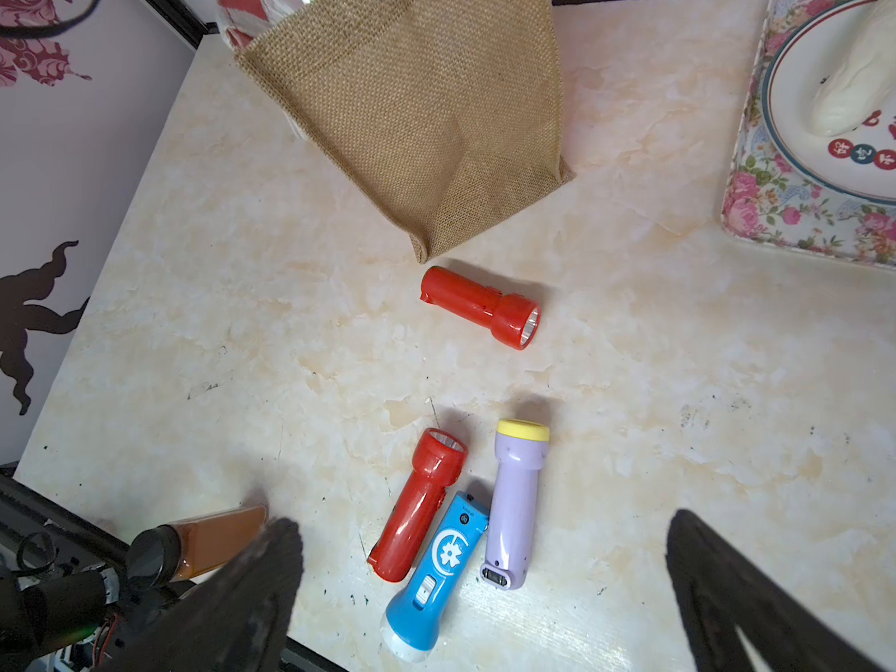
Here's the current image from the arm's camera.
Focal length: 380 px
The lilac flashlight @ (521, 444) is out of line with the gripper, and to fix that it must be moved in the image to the left.
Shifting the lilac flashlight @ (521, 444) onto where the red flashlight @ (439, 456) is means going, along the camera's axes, 70 mm to the left, 15 mm down and 17 mm forward.
